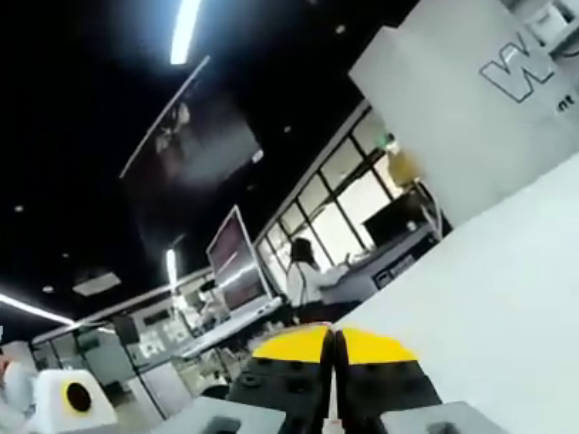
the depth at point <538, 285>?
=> approx. 237 millimetres
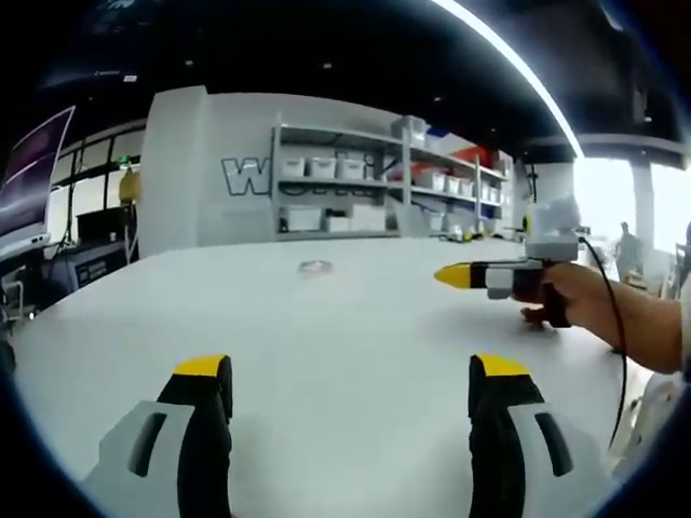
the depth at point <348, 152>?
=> approx. 2944 millimetres
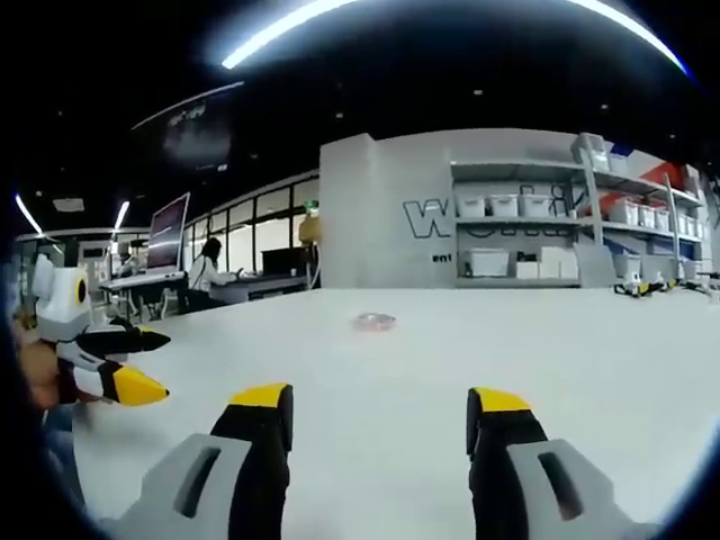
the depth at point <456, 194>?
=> approx. 2592 millimetres
